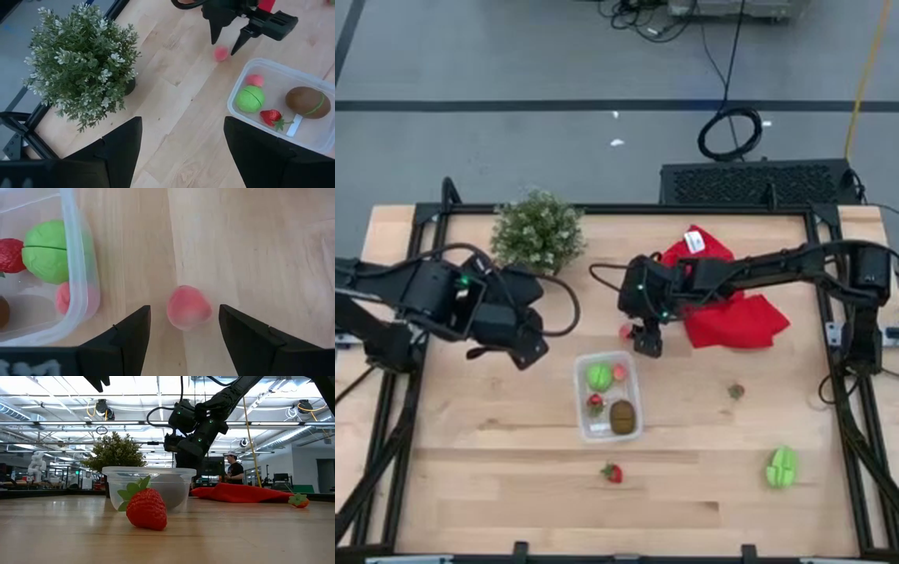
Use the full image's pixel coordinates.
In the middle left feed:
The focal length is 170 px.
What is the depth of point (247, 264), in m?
0.138
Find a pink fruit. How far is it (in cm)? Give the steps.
Location: (189, 307)
Edge pixels: (167, 316), (205, 297)
Apparent size = √((205 - 167)² + (316 - 297)²) = 42 px
True size ≈ 3.3 cm
Distance = focal length · true size / apparent size = 170 · 3.3 / 42 = 13.4 cm
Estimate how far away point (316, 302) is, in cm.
12.5
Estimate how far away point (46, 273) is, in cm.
12.5
